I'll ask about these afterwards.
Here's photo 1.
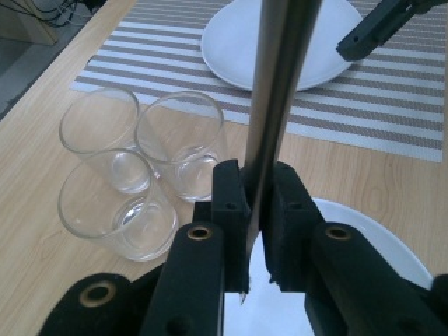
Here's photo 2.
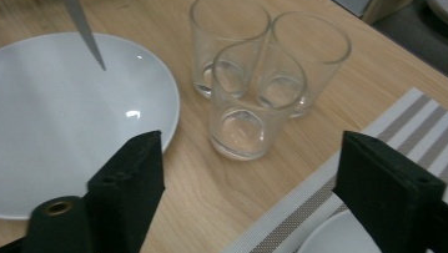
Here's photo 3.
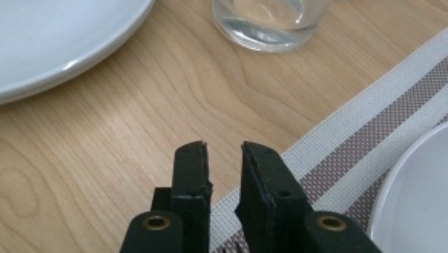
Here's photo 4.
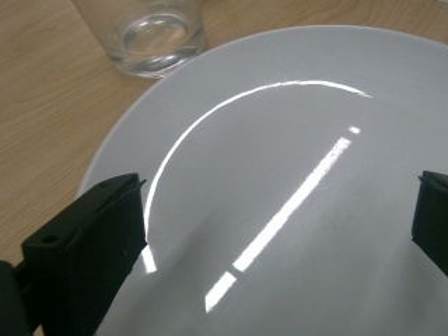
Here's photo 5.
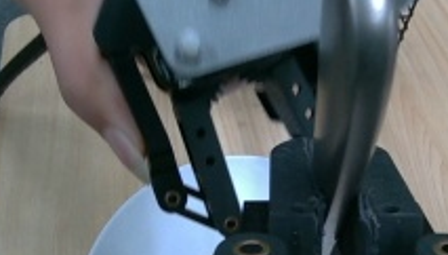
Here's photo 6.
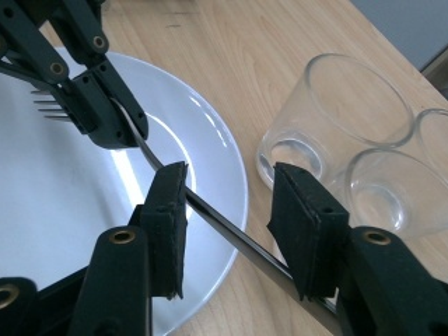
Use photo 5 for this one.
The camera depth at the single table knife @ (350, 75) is 5.9 centimetres.
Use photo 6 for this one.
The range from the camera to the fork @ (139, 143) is 14.5 centimetres.
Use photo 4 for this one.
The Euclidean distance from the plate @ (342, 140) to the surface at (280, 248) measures 5.9 centimetres.
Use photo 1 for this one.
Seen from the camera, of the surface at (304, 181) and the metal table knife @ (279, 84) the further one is the surface at (304, 181).
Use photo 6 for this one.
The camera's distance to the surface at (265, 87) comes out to 29.7 centimetres.
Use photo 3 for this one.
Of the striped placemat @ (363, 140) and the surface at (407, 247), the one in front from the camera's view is the surface at (407, 247).
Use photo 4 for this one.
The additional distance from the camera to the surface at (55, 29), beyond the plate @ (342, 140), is 9.8 centimetres.
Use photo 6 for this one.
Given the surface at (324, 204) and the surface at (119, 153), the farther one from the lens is the surface at (119, 153).
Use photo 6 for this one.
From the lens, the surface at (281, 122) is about 20.7 centimetres away.
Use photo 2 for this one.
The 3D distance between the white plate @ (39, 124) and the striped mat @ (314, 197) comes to 25.7 centimetres.
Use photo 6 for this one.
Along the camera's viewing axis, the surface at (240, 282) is 19.1 centimetres out.
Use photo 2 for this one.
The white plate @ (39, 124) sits 24.5 centimetres from the camera.
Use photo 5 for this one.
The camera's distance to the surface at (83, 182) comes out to 35.8 centimetres.
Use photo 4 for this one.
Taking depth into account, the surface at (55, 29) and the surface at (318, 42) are 19.6 centimetres apart.
